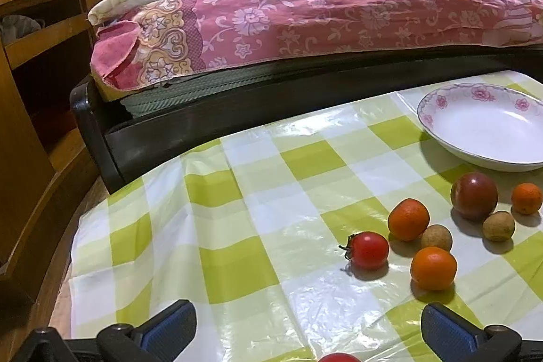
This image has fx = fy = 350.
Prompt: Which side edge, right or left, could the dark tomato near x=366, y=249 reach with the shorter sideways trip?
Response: right

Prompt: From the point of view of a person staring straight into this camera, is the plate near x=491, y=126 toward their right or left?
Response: left

